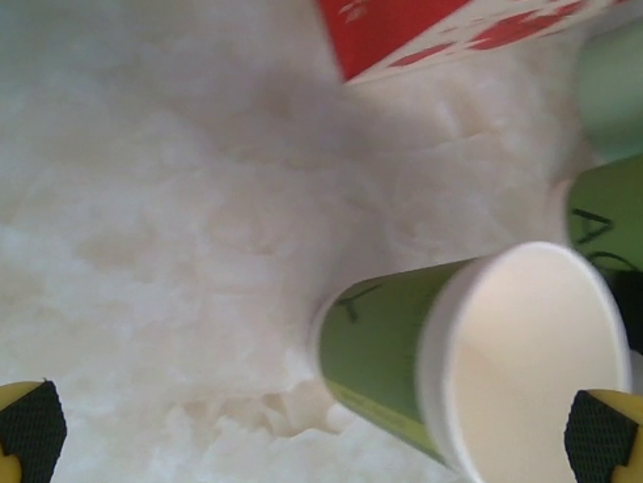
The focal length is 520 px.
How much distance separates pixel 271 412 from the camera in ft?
0.78

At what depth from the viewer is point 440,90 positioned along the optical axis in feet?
1.01

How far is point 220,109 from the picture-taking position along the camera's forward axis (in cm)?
23.8

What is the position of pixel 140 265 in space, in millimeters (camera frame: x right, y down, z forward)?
(-76, 10, 215)

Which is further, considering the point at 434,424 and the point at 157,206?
the point at 157,206

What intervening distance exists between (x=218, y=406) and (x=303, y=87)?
159 mm

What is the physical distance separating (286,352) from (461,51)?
194 mm

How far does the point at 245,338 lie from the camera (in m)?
0.23

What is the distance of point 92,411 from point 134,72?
14.2 cm

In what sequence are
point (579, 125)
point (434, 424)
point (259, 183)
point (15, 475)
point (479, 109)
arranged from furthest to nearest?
point (579, 125)
point (479, 109)
point (259, 183)
point (434, 424)
point (15, 475)

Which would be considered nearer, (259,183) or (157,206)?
(157,206)

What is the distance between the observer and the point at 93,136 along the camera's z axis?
0.21 metres

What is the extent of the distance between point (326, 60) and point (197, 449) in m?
0.20

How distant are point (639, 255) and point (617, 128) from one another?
0.11m

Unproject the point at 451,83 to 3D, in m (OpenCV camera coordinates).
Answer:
(0.079, -0.097, 0.312)

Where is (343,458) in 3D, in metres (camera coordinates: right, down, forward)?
(0.011, 0.106, 0.255)

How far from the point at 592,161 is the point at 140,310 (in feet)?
1.08

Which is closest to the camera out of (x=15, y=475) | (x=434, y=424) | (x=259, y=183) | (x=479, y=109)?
(x=15, y=475)

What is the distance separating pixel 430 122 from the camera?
30.1cm

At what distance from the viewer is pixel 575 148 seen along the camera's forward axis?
1.203 feet

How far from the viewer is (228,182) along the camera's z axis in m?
0.24

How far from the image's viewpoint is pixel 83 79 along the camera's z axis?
20.9cm

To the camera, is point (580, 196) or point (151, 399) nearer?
point (151, 399)
